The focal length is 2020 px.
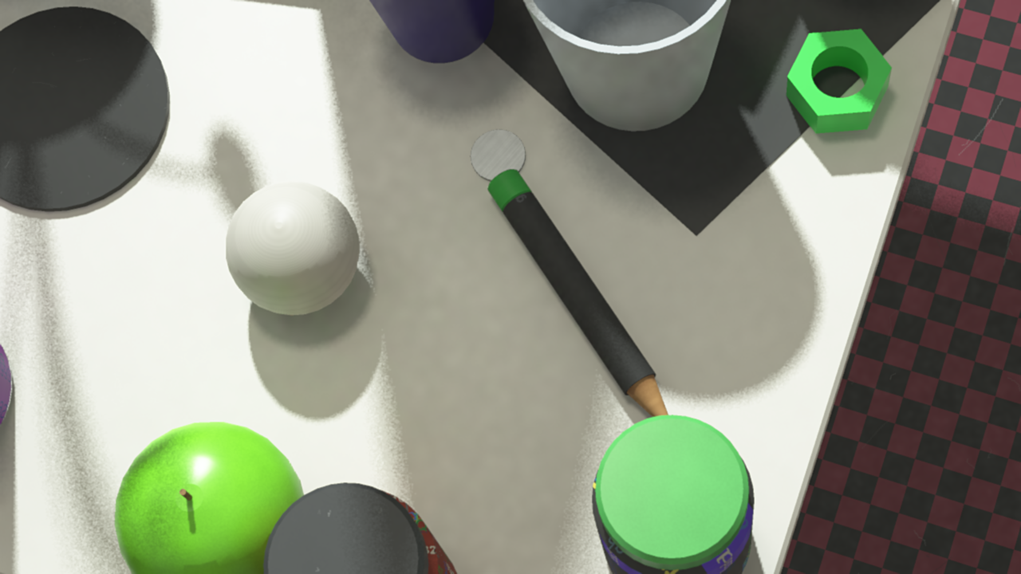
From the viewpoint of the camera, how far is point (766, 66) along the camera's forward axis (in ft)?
2.916

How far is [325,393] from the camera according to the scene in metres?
0.862

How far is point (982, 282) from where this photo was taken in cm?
149.8

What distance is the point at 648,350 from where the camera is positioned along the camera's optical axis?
0.854m

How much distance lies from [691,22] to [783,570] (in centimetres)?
65.1

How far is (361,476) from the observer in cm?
84.9

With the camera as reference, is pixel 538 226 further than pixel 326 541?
Yes

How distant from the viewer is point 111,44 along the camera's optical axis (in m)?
0.920

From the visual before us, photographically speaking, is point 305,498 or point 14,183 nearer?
point 305,498

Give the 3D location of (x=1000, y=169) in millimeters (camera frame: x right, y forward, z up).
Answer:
(371, 1524, 89)

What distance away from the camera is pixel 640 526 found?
28.88 inches

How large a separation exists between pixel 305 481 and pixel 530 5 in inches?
8.80

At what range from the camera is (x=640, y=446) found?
29.25 inches

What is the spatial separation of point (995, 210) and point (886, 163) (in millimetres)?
675

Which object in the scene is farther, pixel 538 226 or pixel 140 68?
pixel 140 68

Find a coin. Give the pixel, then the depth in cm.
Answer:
(497,153), 88.7 cm

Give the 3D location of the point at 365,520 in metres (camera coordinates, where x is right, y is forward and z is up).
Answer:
(-0.053, 0.736, -0.085)

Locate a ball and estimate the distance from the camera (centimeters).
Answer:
(292, 248), 82.6 centimeters

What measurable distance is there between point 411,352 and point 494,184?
0.081 metres
